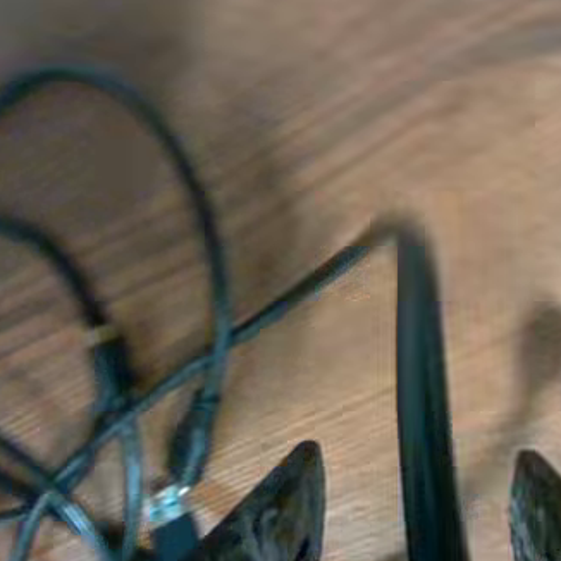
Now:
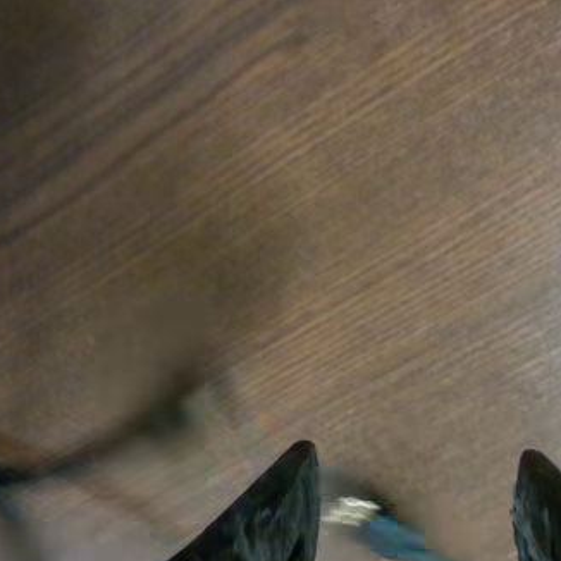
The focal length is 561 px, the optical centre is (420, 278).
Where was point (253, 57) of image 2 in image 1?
[409, 123]
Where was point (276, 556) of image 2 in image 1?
on the gripper
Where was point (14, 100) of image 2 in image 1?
[195, 150]
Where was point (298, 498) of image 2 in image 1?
on the gripper
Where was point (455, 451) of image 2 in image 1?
out of view
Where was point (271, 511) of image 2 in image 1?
on the gripper
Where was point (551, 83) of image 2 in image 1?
out of view
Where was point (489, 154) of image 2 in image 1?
out of view
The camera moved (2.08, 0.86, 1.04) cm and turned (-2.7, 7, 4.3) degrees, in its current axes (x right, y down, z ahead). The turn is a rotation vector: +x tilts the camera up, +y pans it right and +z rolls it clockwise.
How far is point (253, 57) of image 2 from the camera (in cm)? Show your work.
Same point in image 1: (409, 123)
Lens distortion: small
Without the rotation = (409, 123) rotated by (2.7, -7, -4.3) degrees = (326, 96)
Parallax in x = 326 - 253 = 73 px
Pixels from centre = 326 - 420 = -94 px
Depth = (focal length × move right - pixels from centre × move ahead) / parallax = (561 × 2.08 - (-94) × 1.04) / 73 = (1166.88 - (-97.76)) / 73 = 1264.64 / 73 = 17.3 cm
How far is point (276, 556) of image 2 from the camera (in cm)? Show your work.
Same point in image 1: it moves with the camera, so can't triangulate
Depth ≈ 6.5 cm
